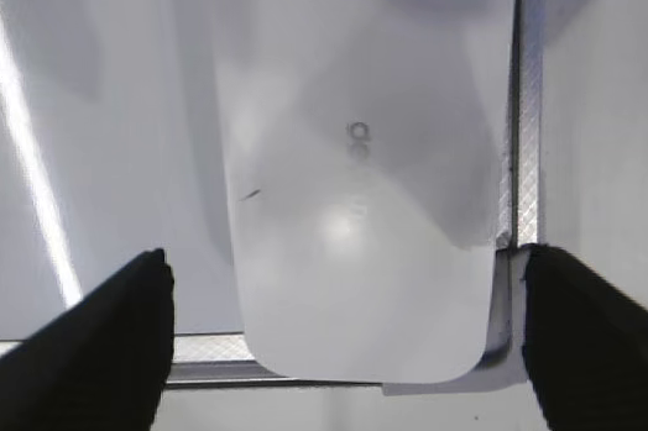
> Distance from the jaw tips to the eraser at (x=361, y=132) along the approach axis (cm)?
~3 cm.
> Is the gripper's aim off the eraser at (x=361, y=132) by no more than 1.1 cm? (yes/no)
No.
